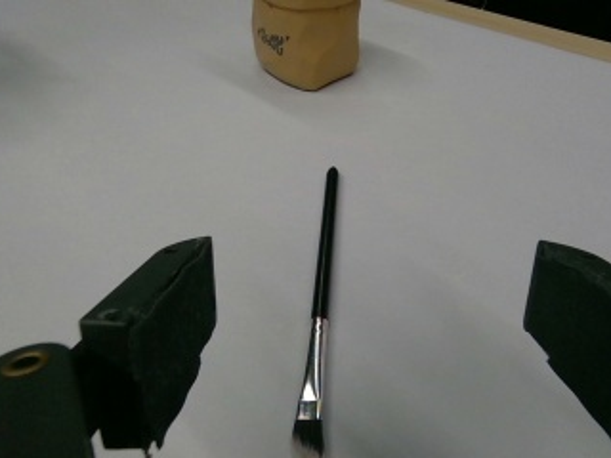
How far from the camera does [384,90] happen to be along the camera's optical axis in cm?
30.6

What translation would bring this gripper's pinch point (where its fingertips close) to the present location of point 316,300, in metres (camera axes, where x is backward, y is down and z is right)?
(-0.071, 0.025, -0.011)

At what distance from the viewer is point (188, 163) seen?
26.5cm

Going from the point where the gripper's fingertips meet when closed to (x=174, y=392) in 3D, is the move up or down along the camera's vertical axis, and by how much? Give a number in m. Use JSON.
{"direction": "down", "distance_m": 0.023}

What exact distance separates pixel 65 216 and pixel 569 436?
0.859 feet

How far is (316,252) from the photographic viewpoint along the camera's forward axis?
0.205 m

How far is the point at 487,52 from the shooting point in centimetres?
33.7

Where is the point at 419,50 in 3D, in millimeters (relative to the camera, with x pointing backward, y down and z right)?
(-349, -153, 97)

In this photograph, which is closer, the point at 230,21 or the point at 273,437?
the point at 273,437

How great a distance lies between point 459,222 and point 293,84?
175 millimetres

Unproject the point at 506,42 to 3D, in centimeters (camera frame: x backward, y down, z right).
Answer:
(-34.6, -16.1, 17.4)

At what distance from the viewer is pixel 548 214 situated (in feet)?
0.676

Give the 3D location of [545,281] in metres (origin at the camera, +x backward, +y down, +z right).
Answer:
(-0.087, 0.011, 0.052)

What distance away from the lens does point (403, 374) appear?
0.521 ft

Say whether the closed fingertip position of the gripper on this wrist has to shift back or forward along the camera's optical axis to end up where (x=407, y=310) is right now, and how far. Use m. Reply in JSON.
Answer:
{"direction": "forward", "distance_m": 0.066}

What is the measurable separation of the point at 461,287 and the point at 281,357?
3.33 inches

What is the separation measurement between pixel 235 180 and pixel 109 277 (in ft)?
0.283

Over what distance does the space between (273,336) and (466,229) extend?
109 millimetres

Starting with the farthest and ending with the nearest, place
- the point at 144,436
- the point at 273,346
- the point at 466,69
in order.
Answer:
the point at 466,69 → the point at 273,346 → the point at 144,436

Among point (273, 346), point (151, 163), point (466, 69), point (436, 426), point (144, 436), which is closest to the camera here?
point (144, 436)

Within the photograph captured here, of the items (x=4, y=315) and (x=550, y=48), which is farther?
(x=550, y=48)

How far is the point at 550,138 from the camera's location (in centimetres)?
24.8

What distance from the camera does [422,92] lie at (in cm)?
30.0

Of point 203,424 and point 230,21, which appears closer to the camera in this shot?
point 203,424

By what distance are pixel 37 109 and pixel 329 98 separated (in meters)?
0.224

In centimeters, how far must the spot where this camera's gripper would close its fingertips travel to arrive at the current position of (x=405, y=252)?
9.4

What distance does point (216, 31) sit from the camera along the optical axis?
407 mm
